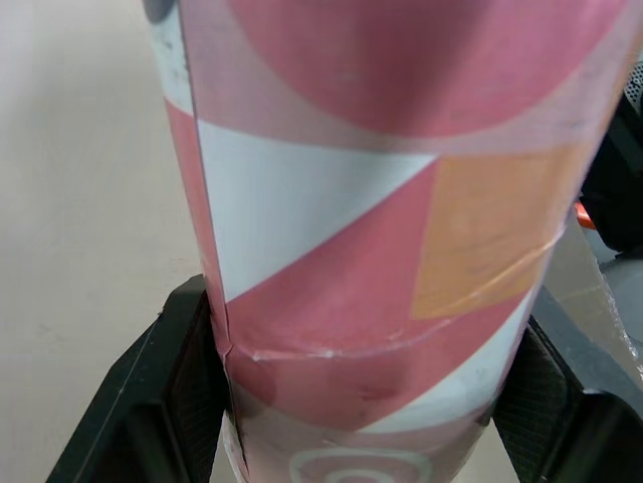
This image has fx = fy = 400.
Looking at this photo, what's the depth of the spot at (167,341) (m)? 0.064 metres
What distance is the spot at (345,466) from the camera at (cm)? 6.6 centimetres
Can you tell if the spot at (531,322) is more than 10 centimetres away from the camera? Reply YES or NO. NO
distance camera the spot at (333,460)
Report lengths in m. 0.066 metres
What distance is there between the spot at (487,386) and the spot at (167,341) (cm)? 5.3 centimetres
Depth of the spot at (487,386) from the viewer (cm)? 6.4 centimetres
